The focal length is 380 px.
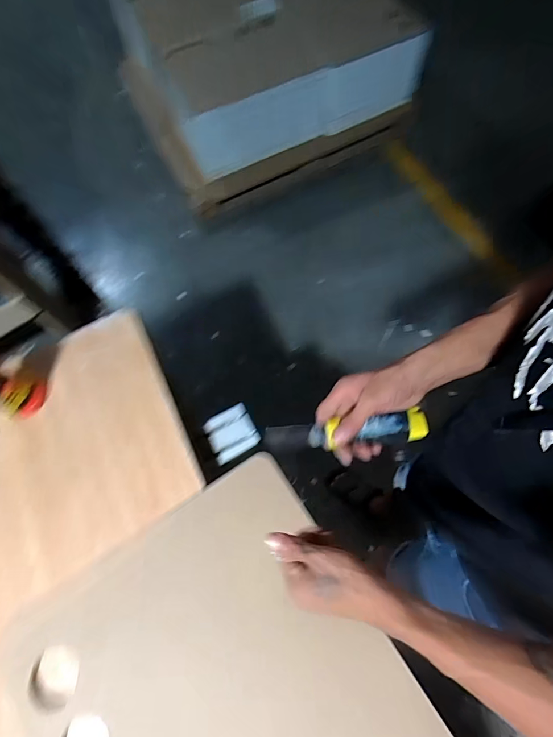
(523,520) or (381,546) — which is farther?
(381,546)

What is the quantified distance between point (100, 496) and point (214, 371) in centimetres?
108.2

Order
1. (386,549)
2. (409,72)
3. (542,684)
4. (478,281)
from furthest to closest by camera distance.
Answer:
(409,72), (478,281), (386,549), (542,684)

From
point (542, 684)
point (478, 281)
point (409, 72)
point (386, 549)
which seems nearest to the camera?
point (542, 684)

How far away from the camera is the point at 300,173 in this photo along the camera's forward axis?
6.697 feet

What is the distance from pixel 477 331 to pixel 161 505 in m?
0.511

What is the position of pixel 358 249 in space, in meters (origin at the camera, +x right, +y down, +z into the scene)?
(0.422, -0.613, 1.976)

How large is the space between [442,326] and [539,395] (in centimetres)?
147.7

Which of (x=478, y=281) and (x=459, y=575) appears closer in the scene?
(x=459, y=575)

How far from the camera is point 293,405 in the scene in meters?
1.672

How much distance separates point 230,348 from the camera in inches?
66.60

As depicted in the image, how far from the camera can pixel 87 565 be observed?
57.3 cm

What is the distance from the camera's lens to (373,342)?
1668 mm

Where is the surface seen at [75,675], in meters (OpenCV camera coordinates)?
(-0.279, 0.427, 0.531)

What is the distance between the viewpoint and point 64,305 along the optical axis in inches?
63.32

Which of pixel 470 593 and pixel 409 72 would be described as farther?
pixel 409 72

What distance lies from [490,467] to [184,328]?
1493 millimetres

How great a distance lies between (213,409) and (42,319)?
0.723 m

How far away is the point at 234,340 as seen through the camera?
5.576ft

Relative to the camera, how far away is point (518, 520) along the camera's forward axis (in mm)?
334

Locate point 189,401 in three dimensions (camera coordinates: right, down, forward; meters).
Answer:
(-0.375, 0.140, 1.641)

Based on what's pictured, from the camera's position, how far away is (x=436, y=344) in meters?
0.439

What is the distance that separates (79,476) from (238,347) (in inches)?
43.82
